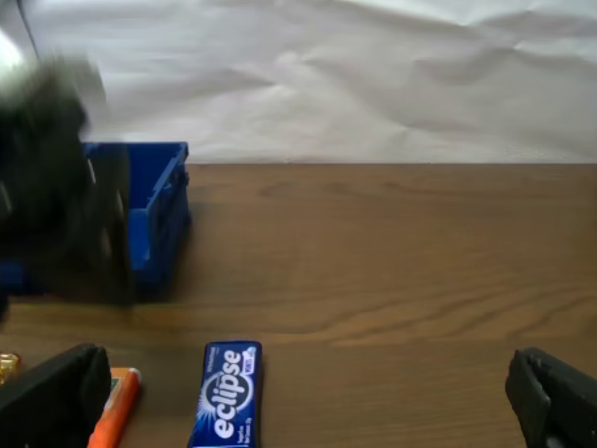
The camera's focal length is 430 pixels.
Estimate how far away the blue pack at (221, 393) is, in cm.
25.9
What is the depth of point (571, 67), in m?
0.578
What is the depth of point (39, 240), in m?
0.155
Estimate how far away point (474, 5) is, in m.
0.529
